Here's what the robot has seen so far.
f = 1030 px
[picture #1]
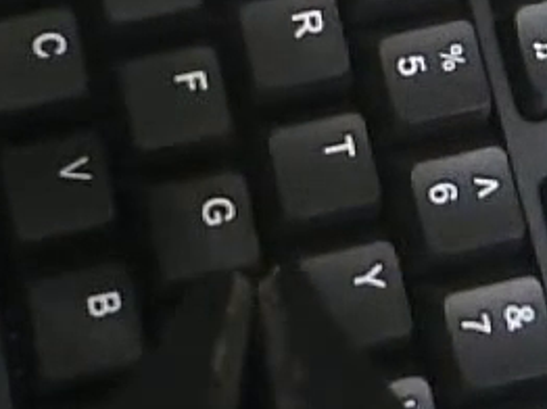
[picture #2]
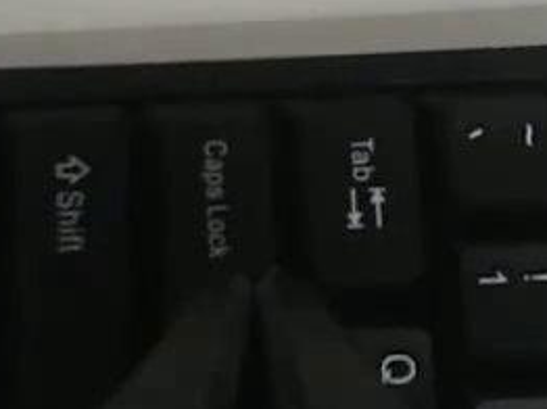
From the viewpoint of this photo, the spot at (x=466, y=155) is fourteen centimetres away.
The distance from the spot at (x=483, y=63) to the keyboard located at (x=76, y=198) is six centimetres.
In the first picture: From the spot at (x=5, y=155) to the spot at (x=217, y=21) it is four centimetres.
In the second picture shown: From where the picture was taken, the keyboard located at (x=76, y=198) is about thirteen centimetres away.
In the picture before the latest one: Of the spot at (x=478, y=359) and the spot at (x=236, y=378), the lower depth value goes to the spot at (x=236, y=378).
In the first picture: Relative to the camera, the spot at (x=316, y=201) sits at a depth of fifteen centimetres.
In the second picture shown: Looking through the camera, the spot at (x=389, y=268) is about thirteen centimetres away.
